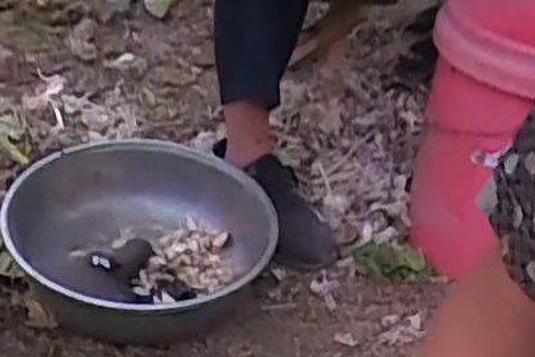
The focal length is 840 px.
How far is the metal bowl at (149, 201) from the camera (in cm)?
124.2
